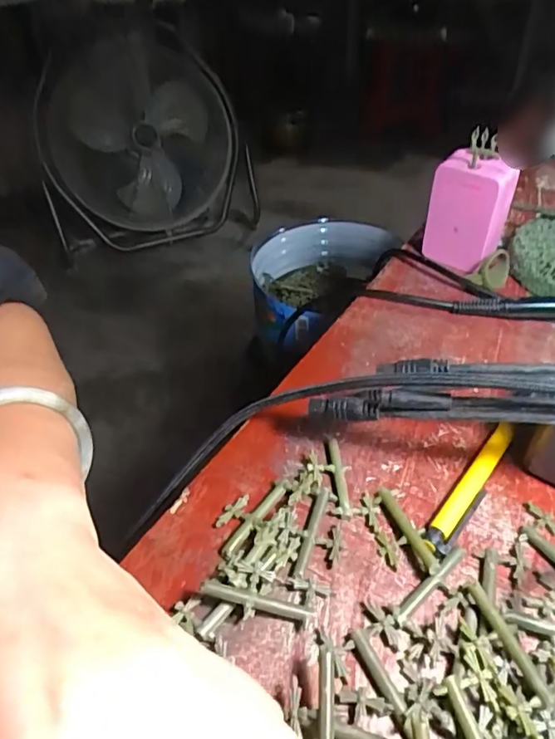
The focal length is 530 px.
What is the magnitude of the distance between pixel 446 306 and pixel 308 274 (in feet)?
1.137

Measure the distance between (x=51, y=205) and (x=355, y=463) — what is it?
1.666 meters

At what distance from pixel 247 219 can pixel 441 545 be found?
2011mm

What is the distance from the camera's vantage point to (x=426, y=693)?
18.3 cm

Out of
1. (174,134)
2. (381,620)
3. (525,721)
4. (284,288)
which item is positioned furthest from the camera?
(174,134)

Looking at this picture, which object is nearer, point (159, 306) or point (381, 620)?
point (381, 620)

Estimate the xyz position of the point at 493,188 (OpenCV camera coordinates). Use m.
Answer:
(0.145, -0.121, 0.358)

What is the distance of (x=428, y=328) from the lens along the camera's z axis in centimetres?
34.6

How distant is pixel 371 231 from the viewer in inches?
27.56

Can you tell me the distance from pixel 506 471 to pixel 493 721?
0.373 feet

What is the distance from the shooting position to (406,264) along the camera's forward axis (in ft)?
1.317

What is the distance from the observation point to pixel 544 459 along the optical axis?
9.73 inches

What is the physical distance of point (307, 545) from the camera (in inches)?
8.97

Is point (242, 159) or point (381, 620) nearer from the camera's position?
point (381, 620)

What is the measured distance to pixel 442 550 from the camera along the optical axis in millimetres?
224

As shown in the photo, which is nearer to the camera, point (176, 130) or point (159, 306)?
point (176, 130)

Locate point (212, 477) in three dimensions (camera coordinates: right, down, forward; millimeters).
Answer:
(-32, 53, 260)

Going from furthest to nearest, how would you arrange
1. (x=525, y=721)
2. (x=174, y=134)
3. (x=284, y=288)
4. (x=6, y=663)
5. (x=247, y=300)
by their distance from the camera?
(x=247, y=300)
(x=174, y=134)
(x=284, y=288)
(x=525, y=721)
(x=6, y=663)

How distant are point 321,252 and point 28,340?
522 mm

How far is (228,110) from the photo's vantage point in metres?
1.486

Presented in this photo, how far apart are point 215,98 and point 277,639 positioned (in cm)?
150.8

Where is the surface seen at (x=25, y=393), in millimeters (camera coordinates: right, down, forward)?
(-111, 11, 235)

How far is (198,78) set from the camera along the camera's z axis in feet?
4.596
